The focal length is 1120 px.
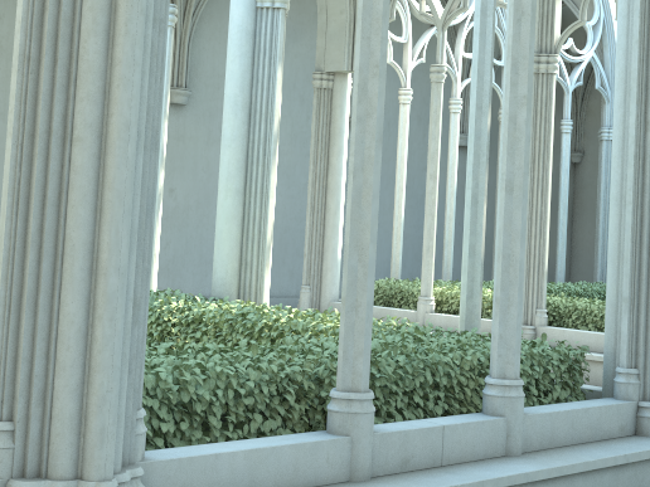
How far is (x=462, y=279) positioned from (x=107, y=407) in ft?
16.3

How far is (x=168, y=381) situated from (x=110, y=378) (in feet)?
3.40

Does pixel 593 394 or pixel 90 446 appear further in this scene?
pixel 593 394

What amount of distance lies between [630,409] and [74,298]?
14.5 feet

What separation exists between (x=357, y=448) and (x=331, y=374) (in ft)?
2.25

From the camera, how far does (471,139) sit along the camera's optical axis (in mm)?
9053

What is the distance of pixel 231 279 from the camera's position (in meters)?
11.0

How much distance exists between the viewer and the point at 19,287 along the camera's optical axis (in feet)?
14.9

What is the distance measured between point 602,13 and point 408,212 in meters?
6.00

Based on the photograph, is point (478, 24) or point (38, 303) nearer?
point (38, 303)

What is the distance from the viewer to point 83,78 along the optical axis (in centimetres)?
452

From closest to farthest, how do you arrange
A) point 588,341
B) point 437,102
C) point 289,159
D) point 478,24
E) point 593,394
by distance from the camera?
point 593,394
point 478,24
point 588,341
point 437,102
point 289,159

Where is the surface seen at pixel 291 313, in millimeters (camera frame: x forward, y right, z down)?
(9143, -267, 566)

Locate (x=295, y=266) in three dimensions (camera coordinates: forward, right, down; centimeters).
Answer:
(2241, -58, 44)

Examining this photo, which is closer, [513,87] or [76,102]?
[76,102]

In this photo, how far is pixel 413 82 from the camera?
80.5 ft

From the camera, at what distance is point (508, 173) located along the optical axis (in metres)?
6.69

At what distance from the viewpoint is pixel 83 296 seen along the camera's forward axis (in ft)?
14.9

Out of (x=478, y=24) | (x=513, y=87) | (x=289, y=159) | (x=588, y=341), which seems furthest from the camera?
(x=289, y=159)

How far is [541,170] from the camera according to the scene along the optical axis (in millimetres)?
14148

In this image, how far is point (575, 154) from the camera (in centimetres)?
2858

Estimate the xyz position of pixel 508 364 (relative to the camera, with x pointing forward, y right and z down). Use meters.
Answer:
(6.71, 1.10, 0.72)

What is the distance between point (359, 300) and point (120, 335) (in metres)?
1.61
